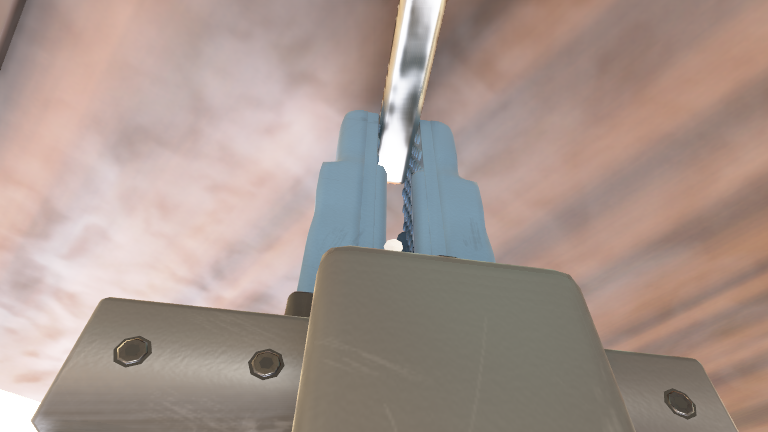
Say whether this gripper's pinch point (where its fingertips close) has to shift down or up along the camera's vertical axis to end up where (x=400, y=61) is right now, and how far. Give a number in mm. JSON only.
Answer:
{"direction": "up", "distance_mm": 22}

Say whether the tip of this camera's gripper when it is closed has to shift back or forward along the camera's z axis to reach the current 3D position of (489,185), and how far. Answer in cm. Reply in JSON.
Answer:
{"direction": "forward", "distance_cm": 4.0}

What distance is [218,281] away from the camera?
0.236 m

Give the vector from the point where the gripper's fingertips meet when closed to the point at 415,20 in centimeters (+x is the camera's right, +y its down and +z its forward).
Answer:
(0.6, -3.0, -3.2)

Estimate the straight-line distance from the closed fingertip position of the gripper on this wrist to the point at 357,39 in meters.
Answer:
0.039

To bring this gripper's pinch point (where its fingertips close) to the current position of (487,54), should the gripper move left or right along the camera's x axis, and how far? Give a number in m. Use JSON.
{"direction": "right", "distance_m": 0.032}

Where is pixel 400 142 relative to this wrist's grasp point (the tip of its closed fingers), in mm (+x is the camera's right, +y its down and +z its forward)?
(2, -2, -9)

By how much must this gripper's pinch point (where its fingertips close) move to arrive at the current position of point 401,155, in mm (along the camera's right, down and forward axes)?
(3, 1, -6)

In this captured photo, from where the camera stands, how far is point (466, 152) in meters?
0.187

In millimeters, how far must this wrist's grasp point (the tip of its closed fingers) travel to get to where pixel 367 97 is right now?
28

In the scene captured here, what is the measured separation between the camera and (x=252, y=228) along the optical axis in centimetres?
21.3

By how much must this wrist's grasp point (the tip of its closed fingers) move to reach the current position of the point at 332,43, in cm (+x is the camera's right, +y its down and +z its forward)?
(-1.9, -3.6, 0.3)

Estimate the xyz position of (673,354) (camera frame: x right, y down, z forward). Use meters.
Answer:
(0.160, 0.077, 0.271)

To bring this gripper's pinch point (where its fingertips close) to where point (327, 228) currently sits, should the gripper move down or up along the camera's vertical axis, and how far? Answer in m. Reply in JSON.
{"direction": "down", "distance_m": 0.023}

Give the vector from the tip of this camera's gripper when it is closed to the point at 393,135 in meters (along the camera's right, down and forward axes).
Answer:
(0.000, -0.004, -0.010)

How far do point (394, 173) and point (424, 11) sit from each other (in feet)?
0.165

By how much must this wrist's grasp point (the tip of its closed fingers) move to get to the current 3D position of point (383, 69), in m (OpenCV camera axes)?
(-0.003, -0.030, 0.009)

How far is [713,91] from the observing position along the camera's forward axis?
0.556ft
